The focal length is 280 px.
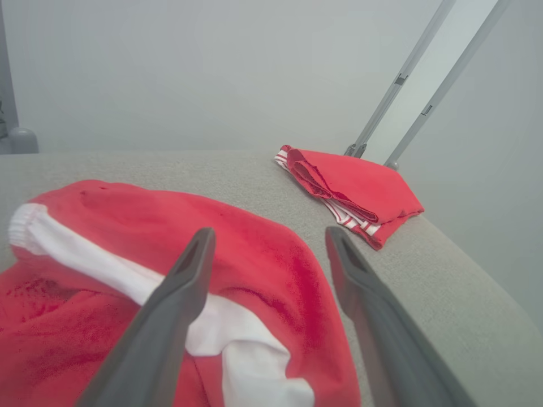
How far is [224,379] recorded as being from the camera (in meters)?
0.113

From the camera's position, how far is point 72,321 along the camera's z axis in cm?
11.9

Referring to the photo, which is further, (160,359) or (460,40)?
(460,40)

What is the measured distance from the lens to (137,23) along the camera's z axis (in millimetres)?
459

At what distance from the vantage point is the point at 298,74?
0.718 meters

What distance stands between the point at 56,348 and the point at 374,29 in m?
0.899

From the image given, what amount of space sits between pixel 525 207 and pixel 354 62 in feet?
2.035

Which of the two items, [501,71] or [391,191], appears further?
[501,71]

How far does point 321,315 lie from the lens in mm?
137

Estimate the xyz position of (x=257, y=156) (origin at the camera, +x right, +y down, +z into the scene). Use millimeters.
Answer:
(-22, -69, 422)

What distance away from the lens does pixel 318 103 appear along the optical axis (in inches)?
32.80

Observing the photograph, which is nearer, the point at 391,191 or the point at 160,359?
the point at 160,359

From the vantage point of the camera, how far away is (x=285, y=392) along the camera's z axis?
107 millimetres

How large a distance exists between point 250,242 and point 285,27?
60.7cm

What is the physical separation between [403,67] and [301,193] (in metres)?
0.810

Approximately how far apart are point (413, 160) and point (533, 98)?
14.28 inches

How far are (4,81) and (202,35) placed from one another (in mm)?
334

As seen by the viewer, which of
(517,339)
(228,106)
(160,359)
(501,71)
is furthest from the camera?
(501,71)

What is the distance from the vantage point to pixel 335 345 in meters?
0.126

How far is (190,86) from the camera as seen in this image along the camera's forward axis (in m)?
0.590

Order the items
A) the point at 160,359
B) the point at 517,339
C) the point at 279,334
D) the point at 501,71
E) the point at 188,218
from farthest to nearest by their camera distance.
1. the point at 501,71
2. the point at 517,339
3. the point at 188,218
4. the point at 279,334
5. the point at 160,359

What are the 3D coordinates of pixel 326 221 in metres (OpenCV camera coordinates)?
(0.067, 0.022, 0.343)

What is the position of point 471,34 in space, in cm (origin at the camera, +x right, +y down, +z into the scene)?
(61.4, -51.9, 81.8)
